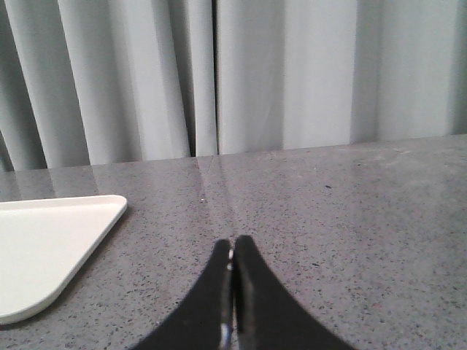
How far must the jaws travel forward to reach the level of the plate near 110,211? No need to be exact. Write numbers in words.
twelve inches
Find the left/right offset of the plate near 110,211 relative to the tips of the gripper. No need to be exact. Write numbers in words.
six inches left
